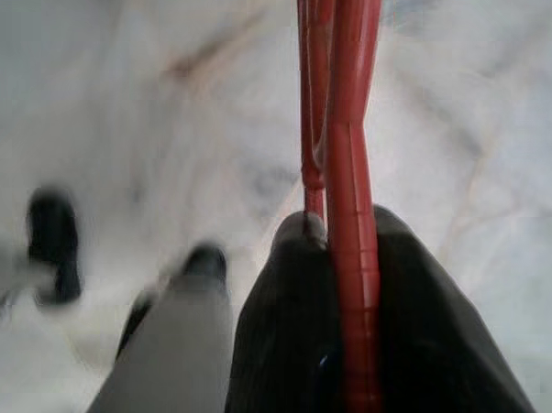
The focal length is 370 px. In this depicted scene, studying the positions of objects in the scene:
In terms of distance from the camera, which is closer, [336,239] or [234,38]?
[336,239]

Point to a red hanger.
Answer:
(348, 258)

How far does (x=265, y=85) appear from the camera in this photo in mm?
604

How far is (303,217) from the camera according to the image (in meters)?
0.078

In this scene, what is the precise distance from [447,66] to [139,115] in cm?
52.5

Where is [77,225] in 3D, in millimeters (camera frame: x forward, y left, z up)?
(595, 320, -31)

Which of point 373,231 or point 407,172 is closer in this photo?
point 373,231

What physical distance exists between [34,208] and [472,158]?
73.0 centimetres

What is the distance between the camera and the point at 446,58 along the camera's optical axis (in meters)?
0.627

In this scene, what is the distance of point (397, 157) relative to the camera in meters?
0.636

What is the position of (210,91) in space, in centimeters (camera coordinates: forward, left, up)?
(59.7, 10.6, 18.8)

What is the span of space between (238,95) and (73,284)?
401 millimetres

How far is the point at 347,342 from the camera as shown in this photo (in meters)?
0.058

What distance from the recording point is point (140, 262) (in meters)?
0.610

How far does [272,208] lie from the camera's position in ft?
2.040

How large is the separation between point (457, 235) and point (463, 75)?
282 mm

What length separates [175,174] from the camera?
603 millimetres

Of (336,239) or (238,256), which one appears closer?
(336,239)
